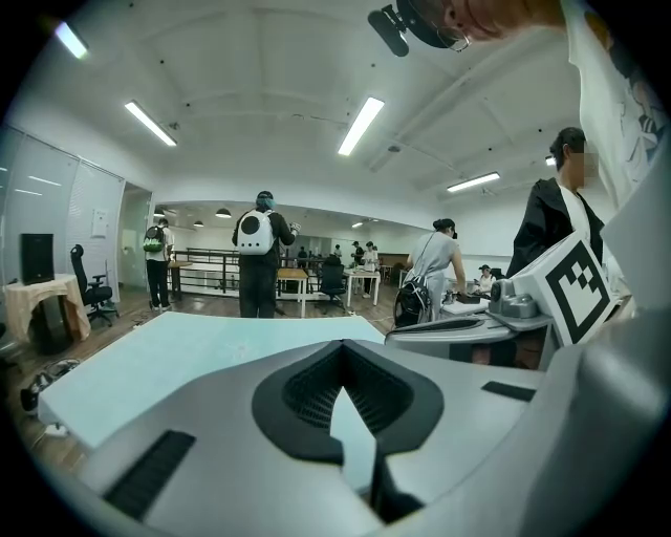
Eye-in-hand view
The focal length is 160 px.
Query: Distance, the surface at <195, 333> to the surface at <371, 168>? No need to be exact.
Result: 4.0 meters
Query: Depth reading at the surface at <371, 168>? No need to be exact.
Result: 3.3 meters
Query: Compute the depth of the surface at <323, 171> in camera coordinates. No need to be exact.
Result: 3.1 meters
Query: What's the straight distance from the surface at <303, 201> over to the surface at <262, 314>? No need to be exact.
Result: 2.4 meters
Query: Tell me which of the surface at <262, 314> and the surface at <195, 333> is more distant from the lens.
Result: the surface at <262, 314>
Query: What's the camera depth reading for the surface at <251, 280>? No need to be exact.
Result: 1.5 meters
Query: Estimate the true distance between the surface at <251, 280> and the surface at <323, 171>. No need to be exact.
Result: 2.8 meters
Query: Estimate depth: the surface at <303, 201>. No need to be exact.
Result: 3.1 meters
